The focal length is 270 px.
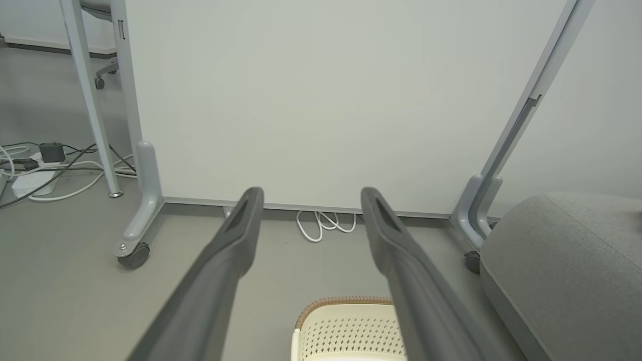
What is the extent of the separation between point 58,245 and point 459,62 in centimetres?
109.2

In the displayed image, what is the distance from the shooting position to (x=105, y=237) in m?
0.680

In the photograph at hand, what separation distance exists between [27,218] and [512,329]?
1256 millimetres

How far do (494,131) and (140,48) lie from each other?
0.912m

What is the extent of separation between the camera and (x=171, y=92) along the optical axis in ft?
1.941

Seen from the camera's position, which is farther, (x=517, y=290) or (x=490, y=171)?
(x=490, y=171)

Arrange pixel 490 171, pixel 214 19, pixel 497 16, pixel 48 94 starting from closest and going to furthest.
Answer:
1. pixel 214 19
2. pixel 497 16
3. pixel 490 171
4. pixel 48 94

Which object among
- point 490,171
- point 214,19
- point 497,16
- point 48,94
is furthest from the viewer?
point 48,94

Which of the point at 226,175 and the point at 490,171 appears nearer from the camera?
the point at 226,175

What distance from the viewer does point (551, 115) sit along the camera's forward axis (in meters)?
0.739

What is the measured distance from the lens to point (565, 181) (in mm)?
884

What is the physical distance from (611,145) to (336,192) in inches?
36.11

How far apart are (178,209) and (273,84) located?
0.503 meters

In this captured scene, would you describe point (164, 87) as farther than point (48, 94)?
No

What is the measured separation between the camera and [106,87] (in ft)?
5.334

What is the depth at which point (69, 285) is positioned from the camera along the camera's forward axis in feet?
1.827

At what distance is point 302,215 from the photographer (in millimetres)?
896

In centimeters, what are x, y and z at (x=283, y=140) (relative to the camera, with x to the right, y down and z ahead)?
(-9.9, -10.5, 68.7)

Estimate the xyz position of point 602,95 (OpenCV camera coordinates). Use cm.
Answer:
(80.8, -24.5, 71.5)

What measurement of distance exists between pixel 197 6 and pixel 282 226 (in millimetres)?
602

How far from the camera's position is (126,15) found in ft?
1.649

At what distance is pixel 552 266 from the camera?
1.610 feet

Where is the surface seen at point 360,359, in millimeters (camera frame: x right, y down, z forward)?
(78, 355, 523)
